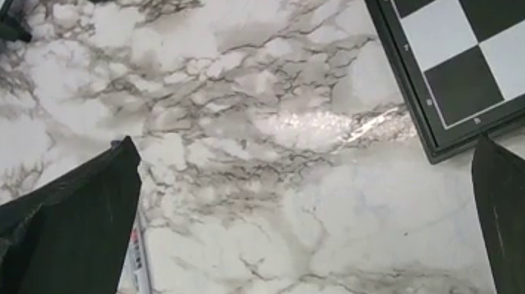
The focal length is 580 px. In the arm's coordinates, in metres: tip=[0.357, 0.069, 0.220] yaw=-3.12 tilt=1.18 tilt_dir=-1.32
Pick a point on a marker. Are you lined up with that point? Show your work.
Marker: pixel (139, 257)
Spot straight below the gripper: (495, 192)
Gap right in the image ≈ -0.270 m
Gap up in the image ≈ -0.040 m
Image right, in the arm's axes = (cos(yaw), sin(yaw)) = (cos(-3.12), sin(-3.12)) = (-1.000, -0.022)
Image up, in the arm's axes = (-sin(yaw), cos(yaw)) = (0.022, -1.000)
Move = gap right × image right + gap up × image up = -0.270 × (-1.000, -0.022) + (-0.040) × (0.022, -1.000) = (0.269, 0.046) m
Goal = tip + move = (0.357, 0.069) + (0.269, 0.046) = (0.626, 0.115) m
Distance to move = √(0.269² + 0.046²) = 0.273 m
Lined up (within 0.02 m)? 0.273 ≥ 0.02, so no
